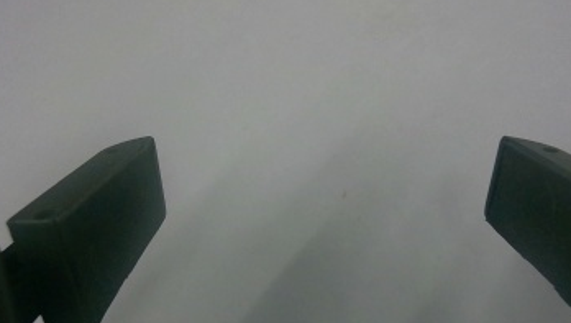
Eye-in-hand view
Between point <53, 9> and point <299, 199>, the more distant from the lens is point <53, 9>.
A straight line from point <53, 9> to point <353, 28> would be 9 inches long.
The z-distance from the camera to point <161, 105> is 7 inches.
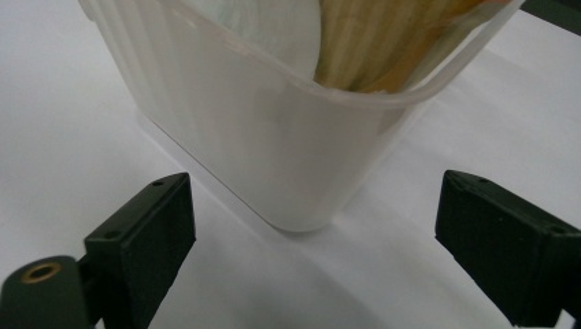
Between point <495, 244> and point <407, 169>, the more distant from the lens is point <407, 169>.
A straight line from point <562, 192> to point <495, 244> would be 6 inches long.
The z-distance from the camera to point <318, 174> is 3 inches.
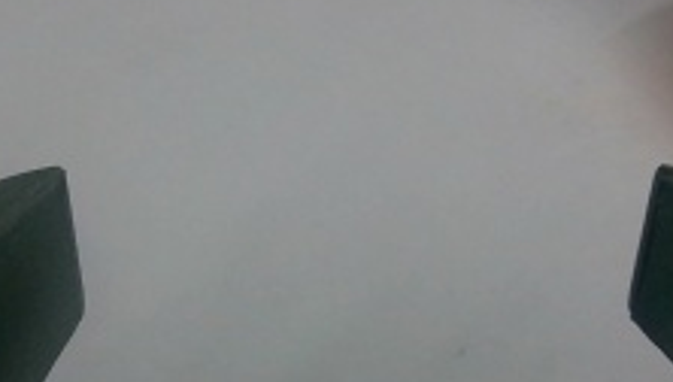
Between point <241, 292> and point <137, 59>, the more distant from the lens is point <137, 59>.
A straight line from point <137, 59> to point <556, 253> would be 7 inches long.
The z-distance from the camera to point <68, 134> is 9 inches.
